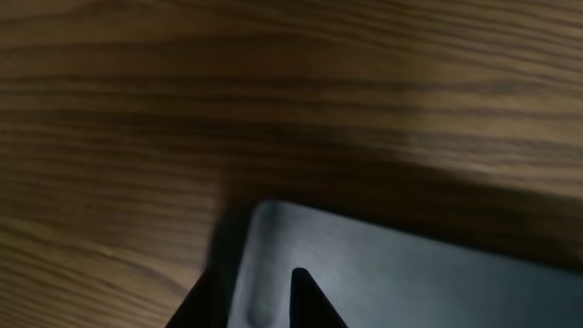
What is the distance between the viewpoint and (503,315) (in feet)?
0.618

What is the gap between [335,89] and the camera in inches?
7.15

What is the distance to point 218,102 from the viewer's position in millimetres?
183

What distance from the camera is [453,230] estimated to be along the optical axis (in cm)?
18.9

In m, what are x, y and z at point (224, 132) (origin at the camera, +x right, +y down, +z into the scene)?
(-0.033, -0.015, 0.185)

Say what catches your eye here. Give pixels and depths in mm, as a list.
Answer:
- black tray [432, 303]: 189 mm

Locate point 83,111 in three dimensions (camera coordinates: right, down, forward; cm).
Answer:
(-10.4, -2.6, 18.5)

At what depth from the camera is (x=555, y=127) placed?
0.183m

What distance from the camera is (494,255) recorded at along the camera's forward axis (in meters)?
0.189

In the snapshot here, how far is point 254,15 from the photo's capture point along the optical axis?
0.583 ft

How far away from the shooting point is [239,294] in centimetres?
18.9

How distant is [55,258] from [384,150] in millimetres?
176

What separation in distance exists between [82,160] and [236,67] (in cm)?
9.1

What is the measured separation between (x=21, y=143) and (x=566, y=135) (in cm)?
26.1

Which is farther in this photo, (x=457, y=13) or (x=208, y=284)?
(x=457, y=13)

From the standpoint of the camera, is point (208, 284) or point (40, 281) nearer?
point (208, 284)

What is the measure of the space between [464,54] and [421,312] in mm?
120
